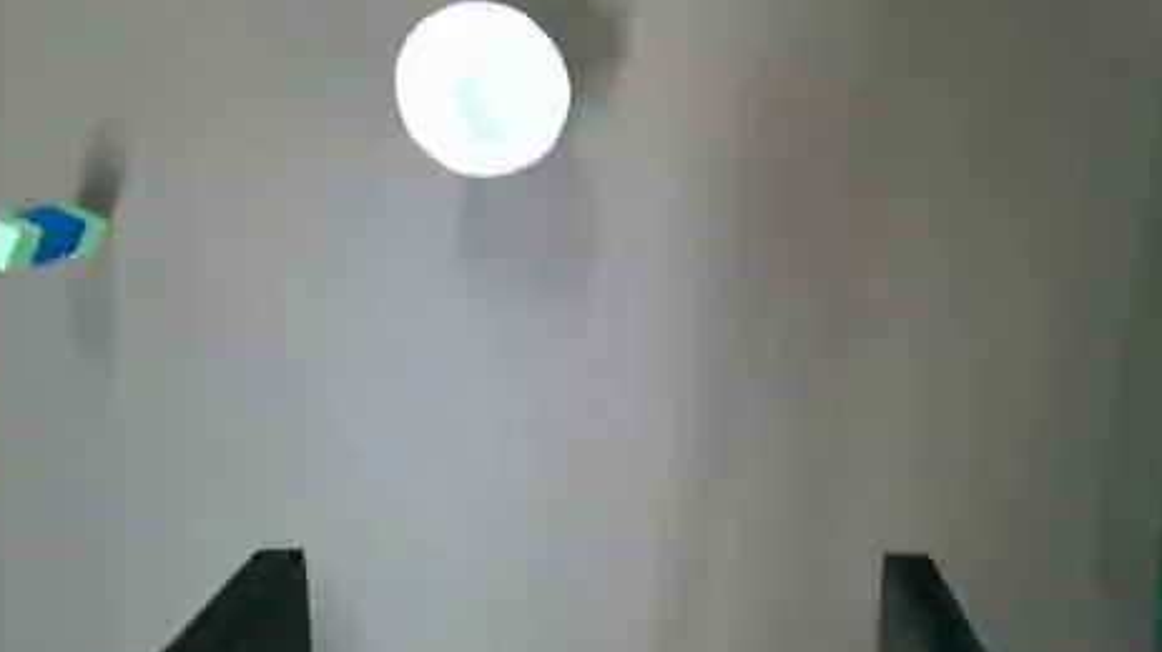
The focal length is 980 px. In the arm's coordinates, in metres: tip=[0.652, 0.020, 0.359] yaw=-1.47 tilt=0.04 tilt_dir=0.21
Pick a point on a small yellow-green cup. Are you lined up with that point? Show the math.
Small yellow-green cup: pixel (480, 91)
Where the gripper would land: (651, 288)
Gap right in the picture ~ -0.072 m
Gap up in the picture ~ 0.097 m
Picture right, in the arm's axes = (cos(yaw), sin(yaw)) = (cos(-1.47), sin(-1.47)) = (0.101, -0.995)
Picture up, in the arm's axes = (-sin(yaw), cos(yaw)) = (0.995, 0.101)
Move = gap right * picture right + gap up * picture up = -0.072 * (0.101, -0.995) + 0.097 * (0.995, 0.101) = (0.089, 0.081) m
New position = tip + move = (0.652, 0.020) + (0.089, 0.081) = (0.741, 0.101) m
Length of the move = sqrt(0.089**2 + 0.081**2) = 0.120 m
Lined up (within 0.02 m)? 0.120 >= 0.02, so no
